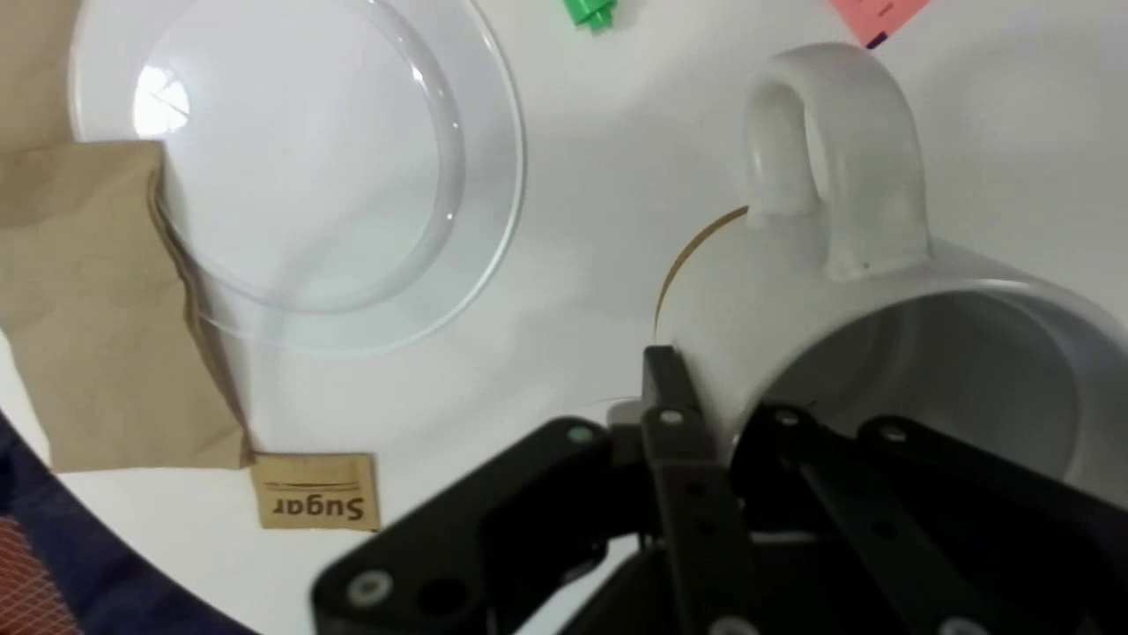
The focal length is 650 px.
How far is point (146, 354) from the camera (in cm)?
29.7
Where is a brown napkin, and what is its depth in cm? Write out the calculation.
Position in the image: (127, 399)
Edge pixels: (54, 146), (147, 465)
Apparent span = sqrt((147 - 54)^2 + (465 - 146)^2) = 332 px
True span: about 15.9 cm
Depth = focal length * true span / apparent span = 650 * 15.9 / 332 = 31.1 cm
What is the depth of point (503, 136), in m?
0.262
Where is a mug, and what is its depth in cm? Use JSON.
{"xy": [835, 316], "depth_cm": 11.8}
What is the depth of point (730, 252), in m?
0.163
